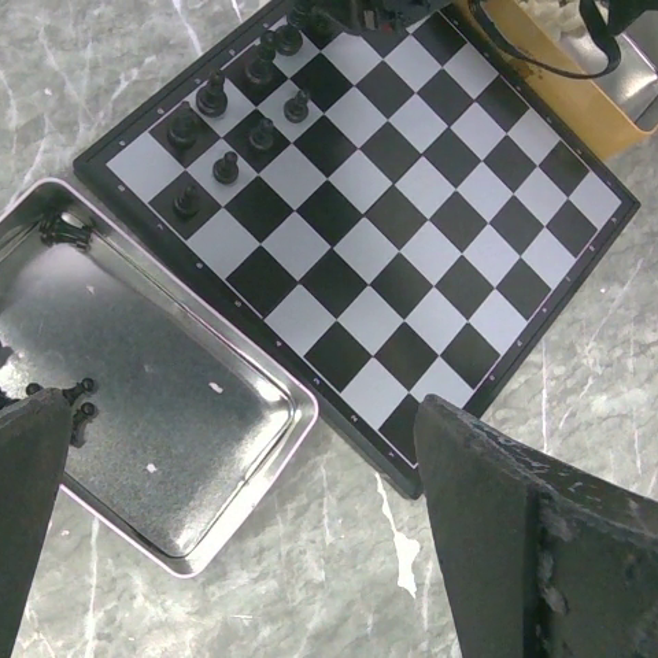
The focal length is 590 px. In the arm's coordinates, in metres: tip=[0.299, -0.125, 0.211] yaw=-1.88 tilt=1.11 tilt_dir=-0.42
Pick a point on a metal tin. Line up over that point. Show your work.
Metal tin: pixel (203, 424)
Where the gripper would land: (173, 432)
Gap right in the image ~ 0.017 m
Gap up in the image ~ 0.005 m
Image right, in the arm's axes = (cos(yaw), sin(yaw)) = (cos(-1.88), sin(-1.88)) = (-0.304, -0.953)
Image up, in the arm's axes = (-sin(yaw), cos(yaw)) = (0.953, -0.304)
Move = gap right * image right + gap up * image up = 0.017 * (-0.304, -0.953) + 0.005 * (0.953, -0.304) = (0.000, -0.018) m
New position = tip + move = (0.299, -0.125) + (0.000, -0.018) = (0.299, -0.143) m
Length of the move = sqrt(0.000**2 + (-0.018)**2) = 0.018 m
Lined up before moving (within 0.02 m)? 0.018 < 0.02, so yes
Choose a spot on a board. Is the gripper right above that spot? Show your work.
Board: pixel (396, 246)
Where the gripper would land: (173, 432)
Gap right in the image ~ 0.135 m
Gap up in the image ~ 0.120 m
Image right, in the arm's axes = (cos(yaw), sin(yaw)) = (cos(-1.88), sin(-1.88)) = (-0.304, -0.953)
Image up, in the arm's axes = (-sin(yaw), cos(yaw)) = (0.953, -0.304)
Move = gap right * image right + gap up * image up = 0.135 * (-0.304, -0.953) + 0.120 * (0.953, -0.304) = (0.073, -0.165) m
New position = tip + move = (0.299, -0.125) + (0.073, -0.165) = (0.372, -0.290) m
Length of the move = sqrt(0.073**2 + (-0.165)**2) = 0.180 m
Lined up (within 0.02 m)? 0.180 >= 0.02, so no
